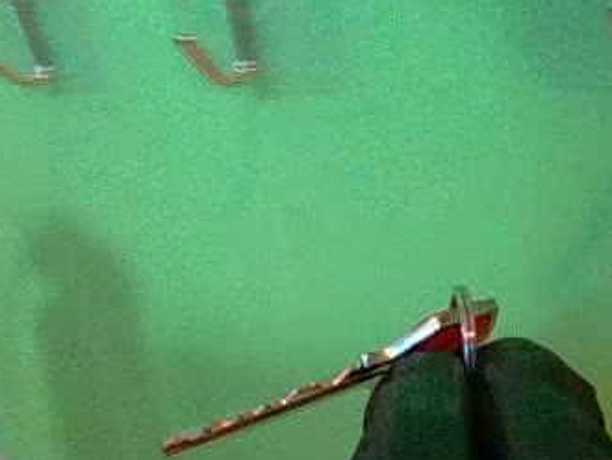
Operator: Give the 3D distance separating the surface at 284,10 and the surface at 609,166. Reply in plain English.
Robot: Estimated: 2.7 inches.
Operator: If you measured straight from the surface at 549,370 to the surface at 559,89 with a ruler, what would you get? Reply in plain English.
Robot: roughly 1.7 inches
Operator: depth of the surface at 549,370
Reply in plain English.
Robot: Depth: 3.3 inches.
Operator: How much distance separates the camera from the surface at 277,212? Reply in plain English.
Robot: Looks like 6.4 inches.
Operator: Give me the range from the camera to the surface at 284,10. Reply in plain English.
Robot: The camera is 5.6 inches from the surface at 284,10.
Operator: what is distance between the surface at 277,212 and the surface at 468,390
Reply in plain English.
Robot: Roughly 3.4 inches in a straight line.
